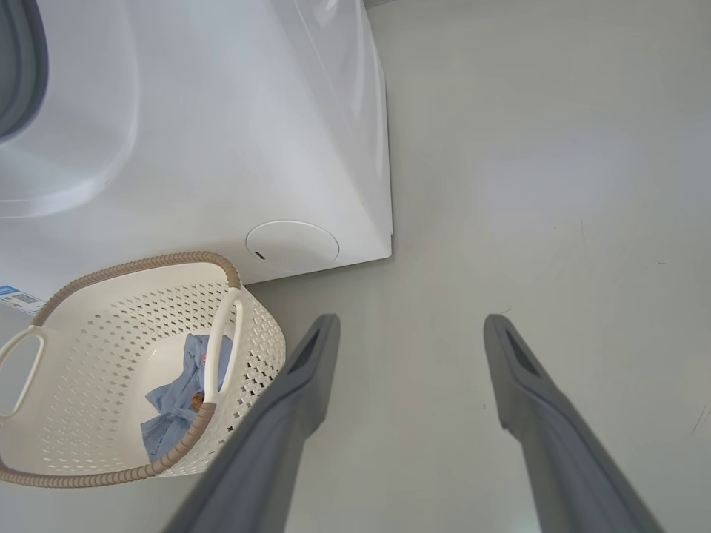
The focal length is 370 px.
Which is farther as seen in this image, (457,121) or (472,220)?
(457,121)

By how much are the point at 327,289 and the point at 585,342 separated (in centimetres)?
32.2

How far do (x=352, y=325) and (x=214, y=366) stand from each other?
18.4 cm

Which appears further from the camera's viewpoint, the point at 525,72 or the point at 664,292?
the point at 525,72

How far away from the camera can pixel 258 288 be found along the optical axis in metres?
0.555

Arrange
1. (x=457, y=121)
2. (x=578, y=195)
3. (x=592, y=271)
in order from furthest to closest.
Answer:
(x=457, y=121)
(x=578, y=195)
(x=592, y=271)

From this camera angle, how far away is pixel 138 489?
18.36 inches

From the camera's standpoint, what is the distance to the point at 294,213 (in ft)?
1.319

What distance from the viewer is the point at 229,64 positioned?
0.263 m

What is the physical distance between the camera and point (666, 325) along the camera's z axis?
1.084 feet

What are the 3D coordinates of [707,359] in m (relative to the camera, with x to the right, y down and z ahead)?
(0.339, 0.090, 0.303)

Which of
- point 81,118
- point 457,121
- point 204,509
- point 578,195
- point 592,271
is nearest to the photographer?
point 204,509

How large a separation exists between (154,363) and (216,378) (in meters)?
0.296

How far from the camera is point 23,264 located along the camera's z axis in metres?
0.491

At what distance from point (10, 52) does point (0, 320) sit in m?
0.678

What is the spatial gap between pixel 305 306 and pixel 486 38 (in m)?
0.614

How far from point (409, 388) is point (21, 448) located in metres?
0.431

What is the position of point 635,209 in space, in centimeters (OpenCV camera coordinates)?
(34.3, -6.9, 40.1)

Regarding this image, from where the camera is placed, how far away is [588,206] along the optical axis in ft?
1.398

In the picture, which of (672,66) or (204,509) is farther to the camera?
(672,66)

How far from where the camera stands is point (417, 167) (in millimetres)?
562

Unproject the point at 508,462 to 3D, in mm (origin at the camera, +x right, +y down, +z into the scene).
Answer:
(146, 189, 329)

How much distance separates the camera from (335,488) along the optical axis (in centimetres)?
37.9
